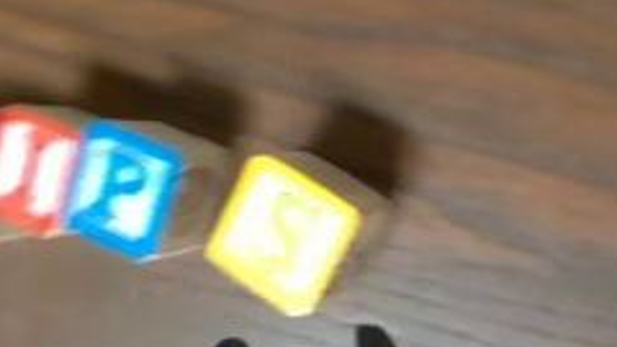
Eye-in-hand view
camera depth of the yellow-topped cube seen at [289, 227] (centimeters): 20.1
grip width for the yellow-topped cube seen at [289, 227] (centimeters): 3.1
